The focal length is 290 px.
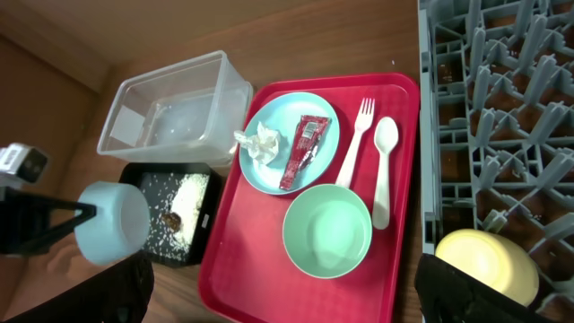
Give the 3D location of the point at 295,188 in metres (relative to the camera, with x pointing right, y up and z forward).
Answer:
(0.018, -0.044, 0.454)

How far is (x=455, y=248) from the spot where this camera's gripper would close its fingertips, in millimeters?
218

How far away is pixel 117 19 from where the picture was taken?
30.06 inches

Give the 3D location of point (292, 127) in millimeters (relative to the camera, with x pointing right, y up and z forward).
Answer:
(15, 57, 512)

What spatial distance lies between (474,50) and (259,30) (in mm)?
456

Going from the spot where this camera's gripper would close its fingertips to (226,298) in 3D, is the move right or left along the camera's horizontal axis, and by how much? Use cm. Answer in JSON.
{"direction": "left", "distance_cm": 9.0}

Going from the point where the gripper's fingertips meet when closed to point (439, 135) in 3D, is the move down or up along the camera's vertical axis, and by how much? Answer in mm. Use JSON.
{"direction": "up", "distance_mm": 66}

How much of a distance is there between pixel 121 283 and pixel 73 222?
357 millimetres

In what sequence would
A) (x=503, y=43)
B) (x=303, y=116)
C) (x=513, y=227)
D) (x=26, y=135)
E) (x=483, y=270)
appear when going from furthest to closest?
(x=26, y=135) > (x=303, y=116) > (x=503, y=43) > (x=513, y=227) > (x=483, y=270)

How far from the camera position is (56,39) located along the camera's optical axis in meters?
0.846

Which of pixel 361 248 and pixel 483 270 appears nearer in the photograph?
pixel 483 270

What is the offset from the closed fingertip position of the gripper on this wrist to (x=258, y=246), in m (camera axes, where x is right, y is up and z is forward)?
(-0.040, -0.101, 0.366)

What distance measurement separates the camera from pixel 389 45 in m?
0.489

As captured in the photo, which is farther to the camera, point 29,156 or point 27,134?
point 27,134

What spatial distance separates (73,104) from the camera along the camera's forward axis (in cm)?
88.6

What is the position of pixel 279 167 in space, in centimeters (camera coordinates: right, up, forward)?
(-0.8, -1.2, 49.4)

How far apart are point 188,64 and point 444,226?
1.696ft

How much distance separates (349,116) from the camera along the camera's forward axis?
1.538 ft

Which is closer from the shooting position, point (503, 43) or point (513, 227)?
point (513, 227)

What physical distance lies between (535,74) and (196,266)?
0.540 meters

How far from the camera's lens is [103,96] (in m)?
0.916

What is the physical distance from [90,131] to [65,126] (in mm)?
73

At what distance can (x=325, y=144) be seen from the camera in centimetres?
46.7

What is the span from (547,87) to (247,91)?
0.461 meters

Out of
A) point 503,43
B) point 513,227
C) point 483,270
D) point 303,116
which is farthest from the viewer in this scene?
point 303,116

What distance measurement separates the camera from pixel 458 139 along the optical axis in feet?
1.217

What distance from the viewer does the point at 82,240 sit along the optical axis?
0.372 metres
